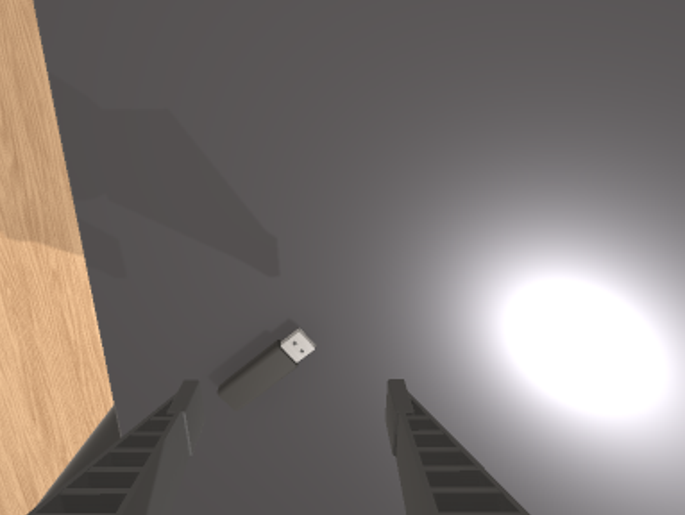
1. Judging from the image, how far is the spot at pixel (548,192) from the USB stick at (265,371)? Give it in millimeters. Tell me briefly.
About 151 millimetres apart.
2. Is the spot at pixel (349,167) nearer the camera than the spot at pixel (494,415), or is it the reverse? Answer in a sentence.
The spot at pixel (349,167) is closest.
3. Along the viewing direction, how far away is the USB stick at (265,371)? Give it in millimeters. Answer in a sentence.
It's roughly 193 millimetres from the lens.
4. What is the distance between the camera and the spot at pixel (381,387)? Give it in millimeters. Tell me briefly.
Around 210 millimetres.
5. distance camera the spot at pixel (127,49)
Give it in millimeters. Answer in a sentence.
I'd say 162 millimetres.
6. Please estimate how far the spot at pixel (349,167) lies from the spot at pixel (127,49). Give it in millimeters. Tell me briefly.
98 millimetres
7. How much farther away does the spot at pixel (628,390) sit than the spot at pixel (548,192)? Give it in millimeters. Tell me briefly.
31 millimetres farther.
8. camera to the spot at pixel (303,487) distance pls
Give it in millimeters. Tell me briefly.
Roughly 226 millimetres.
